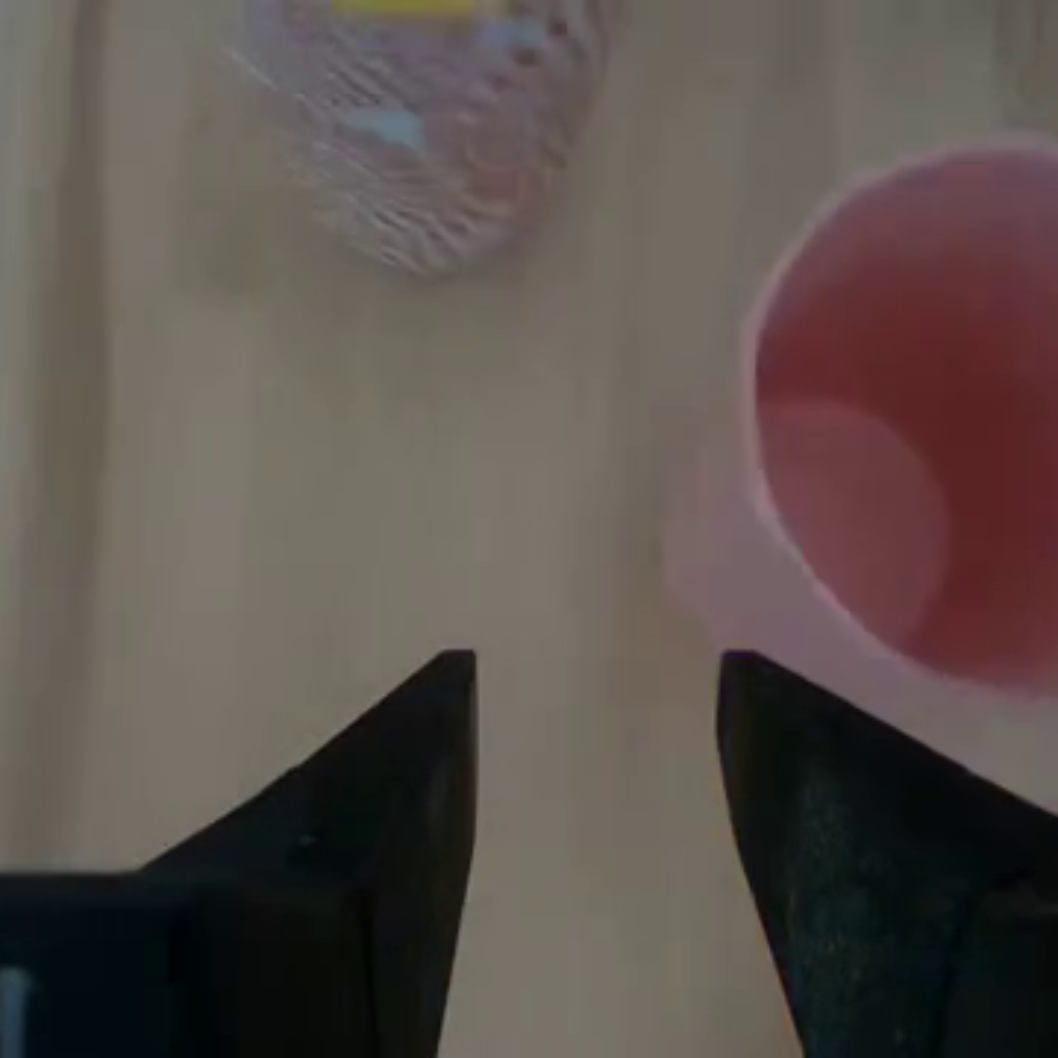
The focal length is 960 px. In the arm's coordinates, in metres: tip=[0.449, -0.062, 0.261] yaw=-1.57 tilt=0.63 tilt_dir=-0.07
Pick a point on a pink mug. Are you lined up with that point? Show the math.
Pink mug: pixel (1006, 509)
Going straight down, the gripper lands at: (521, 775)
Gap right in the picture ≈ 0.105 m
Gap up in the picture ≈ 0.054 m
Picture right, in the arm's axes = (cos(yaw), sin(yaw)) = (cos(-1.57), sin(-1.57)) = (0.001, -1.000)
Picture up, in the arm's axes = (-sin(yaw), cos(yaw)) = (1.000, 0.001)
Move = gap right × picture right + gap up × picture up = 0.105 × (0.001, -1.000) + 0.054 × (1.000, 0.001) = (0.054, -0.105) m
New position = tip + move = (0.449, -0.062) + (0.054, -0.105) = (0.503, -0.167) m
Distance to move = √(0.054² + (-0.105)²) = 0.118 m
Lined up (within 0.02 m)? 0.118 ≥ 0.02, so no
